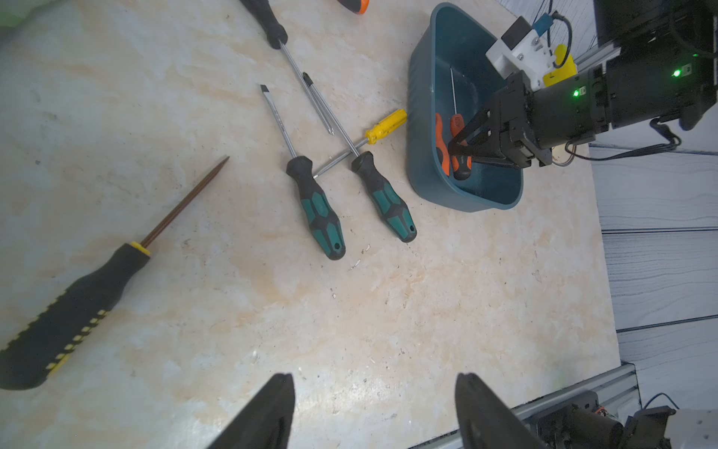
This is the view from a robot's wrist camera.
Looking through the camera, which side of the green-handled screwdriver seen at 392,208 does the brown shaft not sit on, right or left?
Right
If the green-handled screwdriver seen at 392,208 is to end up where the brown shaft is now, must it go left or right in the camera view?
Left
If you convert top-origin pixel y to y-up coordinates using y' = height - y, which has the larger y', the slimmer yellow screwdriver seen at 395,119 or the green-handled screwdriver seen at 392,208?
The slimmer yellow screwdriver
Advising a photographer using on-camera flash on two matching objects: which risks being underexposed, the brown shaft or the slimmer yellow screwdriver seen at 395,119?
The slimmer yellow screwdriver
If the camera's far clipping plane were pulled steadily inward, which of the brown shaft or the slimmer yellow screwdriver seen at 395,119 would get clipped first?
The slimmer yellow screwdriver
